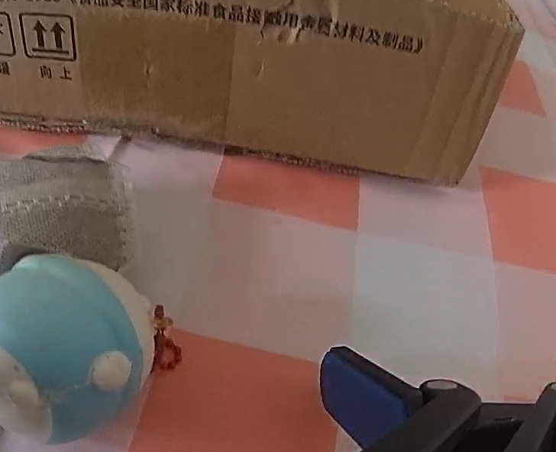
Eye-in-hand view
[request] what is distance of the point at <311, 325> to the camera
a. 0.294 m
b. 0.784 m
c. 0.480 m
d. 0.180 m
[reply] d.
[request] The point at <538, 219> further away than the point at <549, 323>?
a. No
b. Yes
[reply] b.
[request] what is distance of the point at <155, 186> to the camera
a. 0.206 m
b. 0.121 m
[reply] a.
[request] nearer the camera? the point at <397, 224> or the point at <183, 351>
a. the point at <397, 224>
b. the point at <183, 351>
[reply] b.
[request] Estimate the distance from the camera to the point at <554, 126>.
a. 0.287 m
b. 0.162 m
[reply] a.
